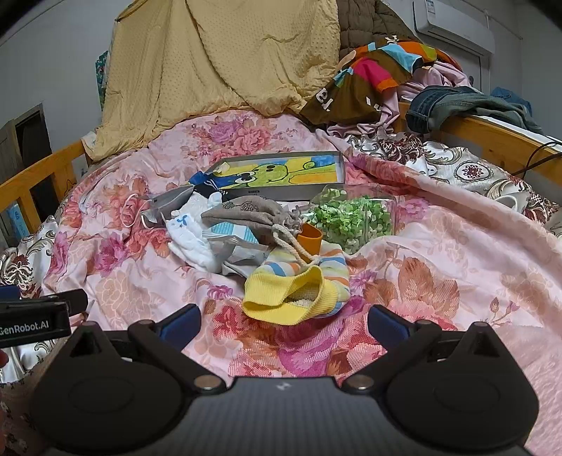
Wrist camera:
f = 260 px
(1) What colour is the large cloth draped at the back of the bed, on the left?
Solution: It is a pale yellow or beige.
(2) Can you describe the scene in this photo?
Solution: A bed with a floral cover has a loose pile of clothes and cloths in the middle, with more fabric draped over the far end. A flat box with a cartoon character on it and a leafy green item lie near the pile. Black gripper parts show along the bottom and left edge of the photo.
(3) What is the depth value of the surface at <442, 169>? Answer in a sentence.
Solution: The image puts the surface at <442, 169> at a depth of 45.8 centimeters.
(4) how far away is the surface at <186, 225> from the camera in this shot
Answer in a sentence.
Solution: Measured from the camera, the surface at <186, 225> is 38.1 centimeters away.
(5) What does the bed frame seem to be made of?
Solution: The bed frame seems to be made of wood.
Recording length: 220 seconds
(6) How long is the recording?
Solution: The recording is 220 seconds long.
